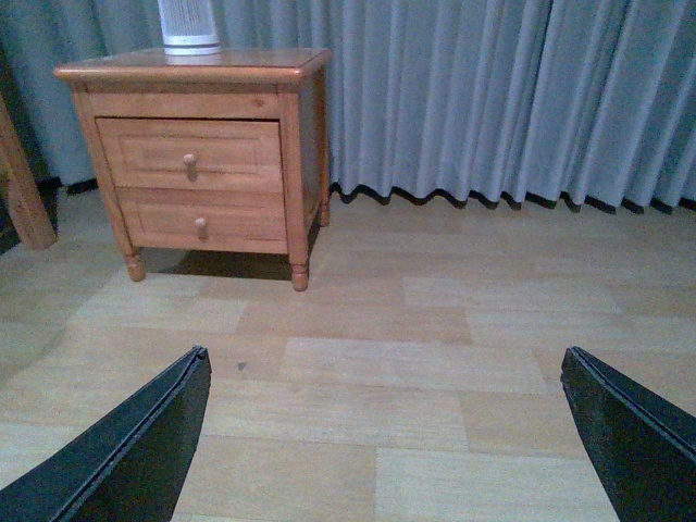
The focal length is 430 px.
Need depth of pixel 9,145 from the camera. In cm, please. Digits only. 102.0
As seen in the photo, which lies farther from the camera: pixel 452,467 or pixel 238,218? pixel 238,218
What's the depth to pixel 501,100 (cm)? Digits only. 104.1
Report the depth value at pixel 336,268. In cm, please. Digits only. 114.0
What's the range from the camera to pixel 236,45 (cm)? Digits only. 101.0
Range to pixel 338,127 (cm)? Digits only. 113.3
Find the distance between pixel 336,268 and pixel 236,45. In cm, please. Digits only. 58.8
